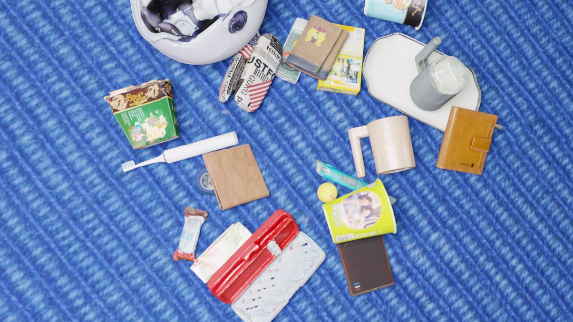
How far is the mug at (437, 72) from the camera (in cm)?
96.1
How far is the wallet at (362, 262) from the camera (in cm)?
96.9
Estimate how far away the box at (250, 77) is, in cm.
95.8
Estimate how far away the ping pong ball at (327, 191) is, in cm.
96.1
